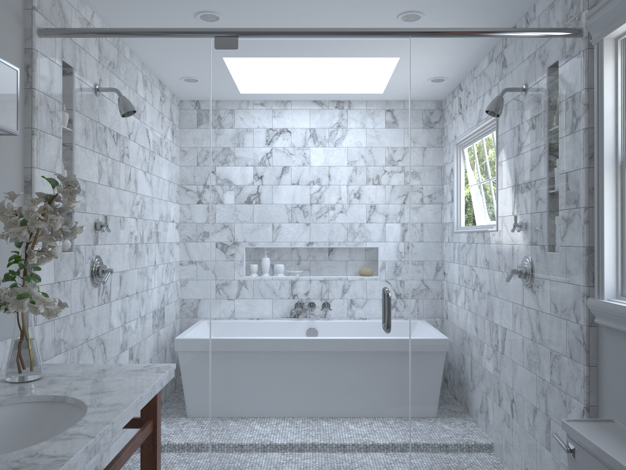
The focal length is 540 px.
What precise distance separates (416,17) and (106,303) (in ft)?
12.4

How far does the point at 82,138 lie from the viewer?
18.6ft

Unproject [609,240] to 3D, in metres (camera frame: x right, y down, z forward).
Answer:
(1.15, 0.02, 2.11)

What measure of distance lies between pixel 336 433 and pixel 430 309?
2.11 metres

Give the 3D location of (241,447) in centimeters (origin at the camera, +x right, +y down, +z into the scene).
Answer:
(-61, 183, 466)

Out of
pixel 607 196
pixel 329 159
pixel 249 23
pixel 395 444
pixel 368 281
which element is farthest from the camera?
pixel 329 159

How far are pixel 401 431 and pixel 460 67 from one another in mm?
4478

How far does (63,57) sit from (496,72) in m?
4.94

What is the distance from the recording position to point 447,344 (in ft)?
17.9

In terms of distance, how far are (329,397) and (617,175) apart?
12.0 ft

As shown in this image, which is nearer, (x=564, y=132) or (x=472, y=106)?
(x=564, y=132)

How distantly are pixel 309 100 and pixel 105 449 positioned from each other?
486 cm

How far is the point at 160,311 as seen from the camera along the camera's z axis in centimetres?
583

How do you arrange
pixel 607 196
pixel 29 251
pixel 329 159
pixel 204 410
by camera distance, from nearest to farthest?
pixel 29 251 → pixel 607 196 → pixel 204 410 → pixel 329 159

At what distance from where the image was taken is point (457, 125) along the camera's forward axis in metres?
6.92

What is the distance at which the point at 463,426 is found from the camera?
5.15 metres

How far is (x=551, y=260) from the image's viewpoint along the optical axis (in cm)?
501

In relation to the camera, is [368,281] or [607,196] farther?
[368,281]

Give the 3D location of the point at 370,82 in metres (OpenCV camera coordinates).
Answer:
(0.77, -2.05, 7.28)

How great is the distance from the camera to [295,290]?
245 inches

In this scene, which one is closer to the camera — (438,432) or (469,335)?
(438,432)

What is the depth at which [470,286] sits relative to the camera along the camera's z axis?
5.80 meters

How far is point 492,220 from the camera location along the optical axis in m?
6.20
